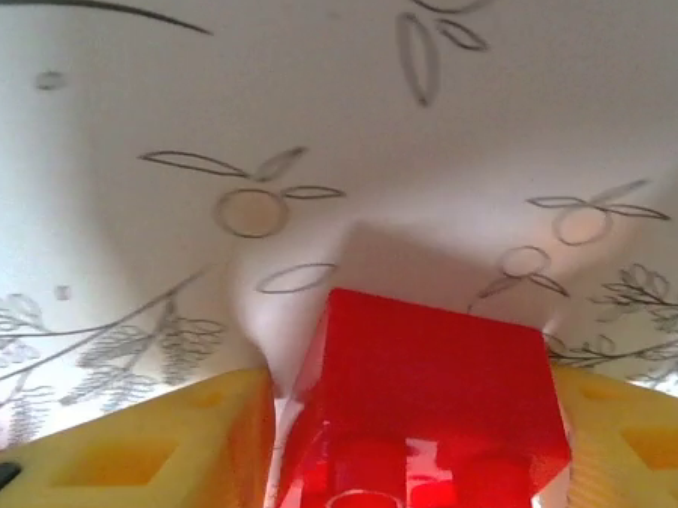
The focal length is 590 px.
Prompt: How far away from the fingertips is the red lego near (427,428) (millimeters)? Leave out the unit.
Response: 25

